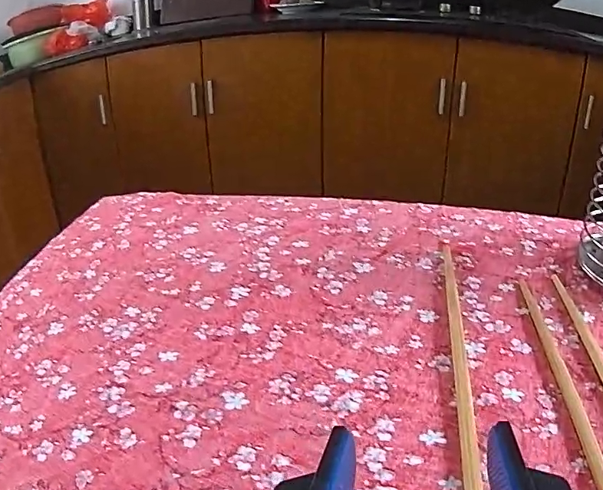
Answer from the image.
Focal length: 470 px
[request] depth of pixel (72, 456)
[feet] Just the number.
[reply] 0.6
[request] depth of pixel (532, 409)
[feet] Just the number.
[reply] 0.6
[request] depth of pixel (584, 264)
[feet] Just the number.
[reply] 0.9
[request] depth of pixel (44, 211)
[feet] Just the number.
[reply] 5.5
